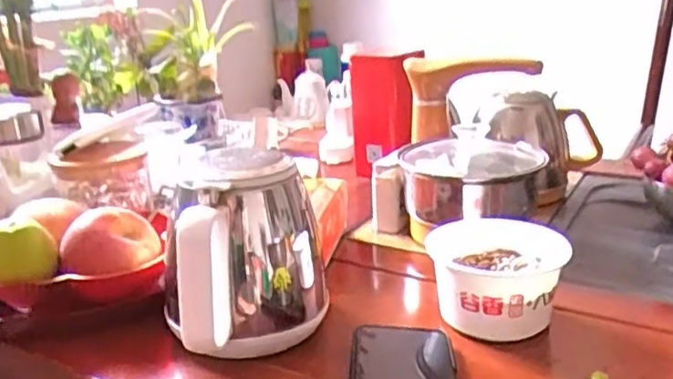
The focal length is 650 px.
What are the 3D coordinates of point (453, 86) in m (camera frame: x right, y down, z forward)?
(0.148, -0.131, 0.816)

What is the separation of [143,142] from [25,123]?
0.422ft

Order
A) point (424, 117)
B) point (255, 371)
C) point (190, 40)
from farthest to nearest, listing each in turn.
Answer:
point (190, 40)
point (424, 117)
point (255, 371)

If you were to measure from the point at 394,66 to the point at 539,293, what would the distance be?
18.53 inches

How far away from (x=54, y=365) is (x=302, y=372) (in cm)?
19.7

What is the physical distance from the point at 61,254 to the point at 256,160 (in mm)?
183

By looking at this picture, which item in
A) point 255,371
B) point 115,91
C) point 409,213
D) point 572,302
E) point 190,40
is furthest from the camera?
point 190,40

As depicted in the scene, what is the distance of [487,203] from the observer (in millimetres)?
691

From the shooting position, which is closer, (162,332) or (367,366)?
(162,332)

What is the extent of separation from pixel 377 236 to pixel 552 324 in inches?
10.15

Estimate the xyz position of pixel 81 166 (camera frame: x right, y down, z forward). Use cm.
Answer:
(-26.2, -2.4, 66.6)

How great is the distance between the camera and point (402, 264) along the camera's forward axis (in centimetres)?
71.3

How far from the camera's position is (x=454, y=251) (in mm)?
595

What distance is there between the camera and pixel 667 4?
5.164 feet

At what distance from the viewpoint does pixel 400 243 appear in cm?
73.0

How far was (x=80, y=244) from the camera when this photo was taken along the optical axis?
0.533 meters

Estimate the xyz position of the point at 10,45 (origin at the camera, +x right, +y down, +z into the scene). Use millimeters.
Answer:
(-387, -171, 767)

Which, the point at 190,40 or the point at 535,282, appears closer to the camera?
the point at 535,282

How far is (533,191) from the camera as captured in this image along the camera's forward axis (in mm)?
689

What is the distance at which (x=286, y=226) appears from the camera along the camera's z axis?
651 millimetres

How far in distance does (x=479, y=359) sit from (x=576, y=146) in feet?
1.529

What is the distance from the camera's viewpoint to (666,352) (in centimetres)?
51.2

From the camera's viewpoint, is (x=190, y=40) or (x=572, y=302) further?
(x=190, y=40)
